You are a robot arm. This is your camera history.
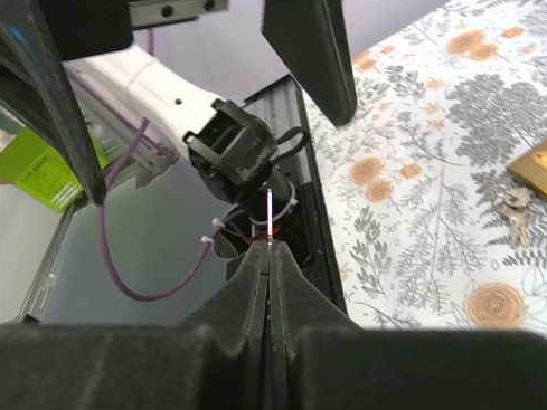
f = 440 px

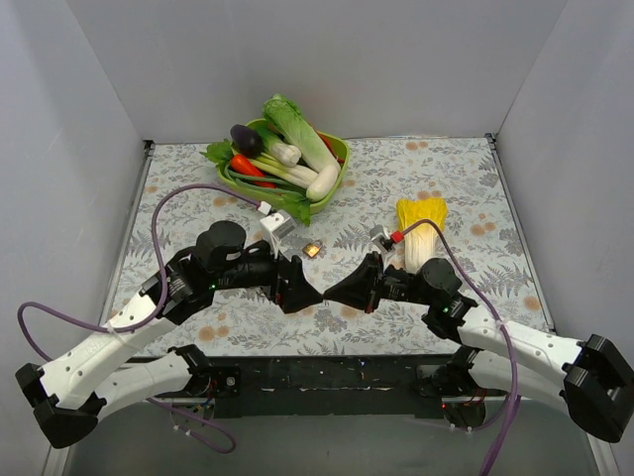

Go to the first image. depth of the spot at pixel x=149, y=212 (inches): 29.0
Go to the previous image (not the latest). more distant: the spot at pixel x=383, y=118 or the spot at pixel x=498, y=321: spot at pixel x=383, y=118
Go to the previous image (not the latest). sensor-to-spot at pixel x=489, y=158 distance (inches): 16.2
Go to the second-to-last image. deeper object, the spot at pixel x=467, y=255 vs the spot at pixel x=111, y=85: spot at pixel x=111, y=85
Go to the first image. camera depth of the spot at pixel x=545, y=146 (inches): 14.5
